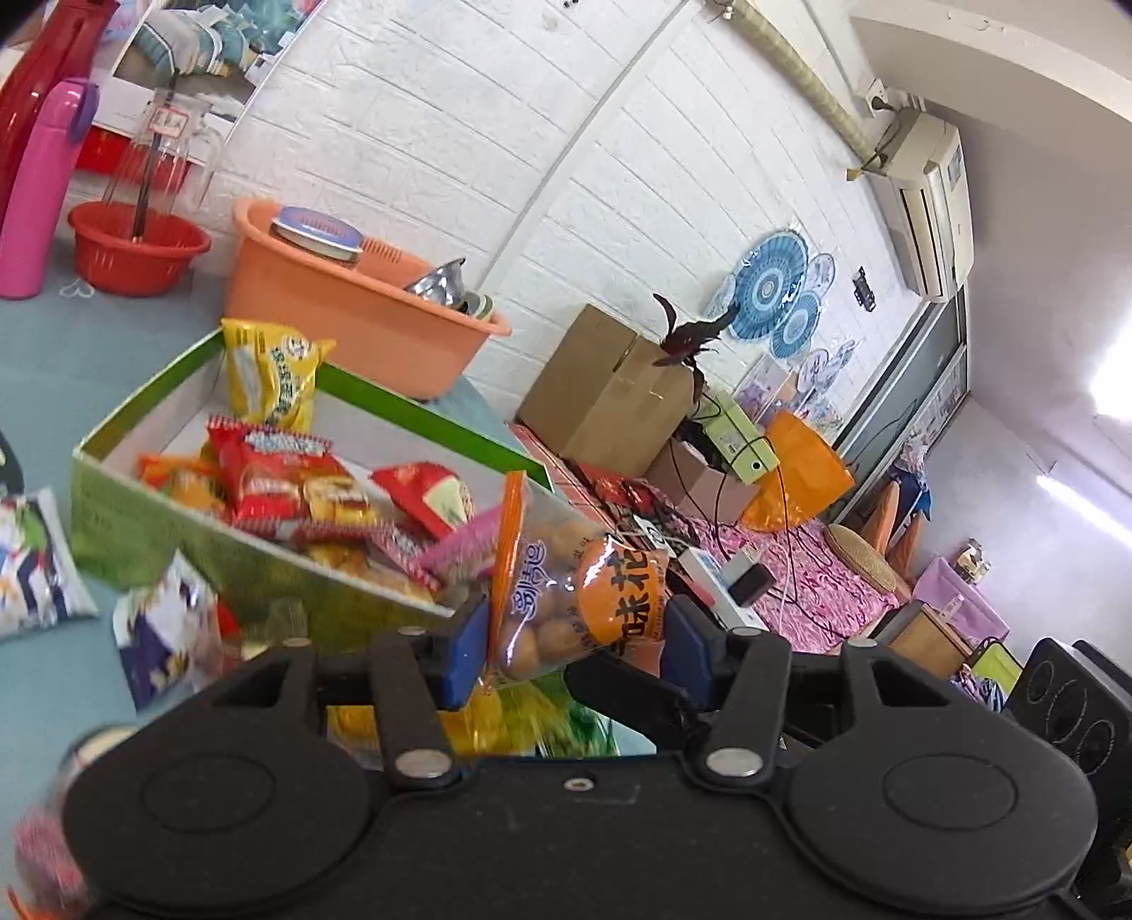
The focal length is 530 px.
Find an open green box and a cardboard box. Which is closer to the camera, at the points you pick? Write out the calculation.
Open green box: pixel (424, 418), depth ~ 37.4 cm
Cardboard box: pixel (608, 390), depth ~ 83.9 cm
Compare the depths: 37.4 < 83.9
Closer: open green box
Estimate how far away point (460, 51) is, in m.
0.49
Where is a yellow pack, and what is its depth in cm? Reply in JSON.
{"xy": [272, 374], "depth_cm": 27.9}
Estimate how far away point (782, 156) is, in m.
0.88
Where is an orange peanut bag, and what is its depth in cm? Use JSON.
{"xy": [566, 587], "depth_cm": 14.1}
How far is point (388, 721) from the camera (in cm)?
6.7
